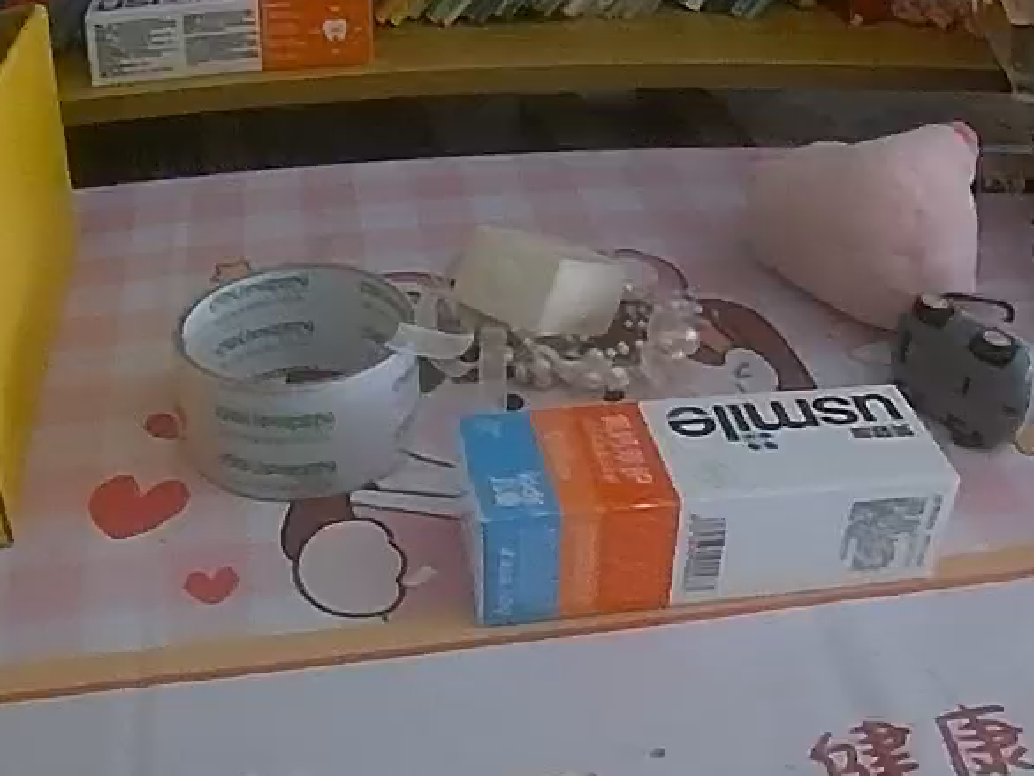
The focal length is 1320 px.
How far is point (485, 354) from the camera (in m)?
0.458
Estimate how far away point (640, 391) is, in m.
0.484
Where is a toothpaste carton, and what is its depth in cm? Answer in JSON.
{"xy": [808, 488], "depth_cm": 37.8}
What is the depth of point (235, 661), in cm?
37.3
